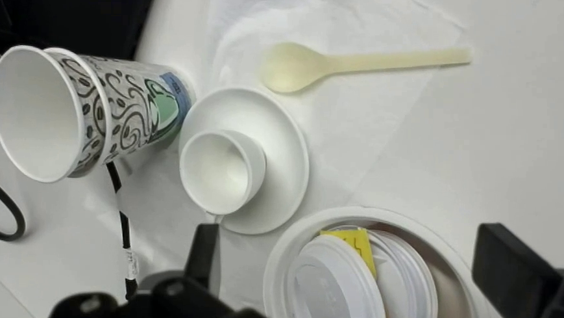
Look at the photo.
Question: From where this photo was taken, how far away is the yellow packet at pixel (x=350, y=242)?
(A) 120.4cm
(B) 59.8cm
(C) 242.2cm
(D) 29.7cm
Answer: (D)

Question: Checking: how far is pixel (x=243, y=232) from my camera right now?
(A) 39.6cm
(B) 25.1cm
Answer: (A)

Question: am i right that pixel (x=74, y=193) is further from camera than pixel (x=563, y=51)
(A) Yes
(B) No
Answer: (A)

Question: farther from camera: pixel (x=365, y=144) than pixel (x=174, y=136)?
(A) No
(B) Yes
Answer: (A)

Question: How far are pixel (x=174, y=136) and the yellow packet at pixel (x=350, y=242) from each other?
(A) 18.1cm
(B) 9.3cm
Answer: (A)

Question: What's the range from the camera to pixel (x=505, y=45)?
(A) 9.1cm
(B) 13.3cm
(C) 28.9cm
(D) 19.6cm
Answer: (C)

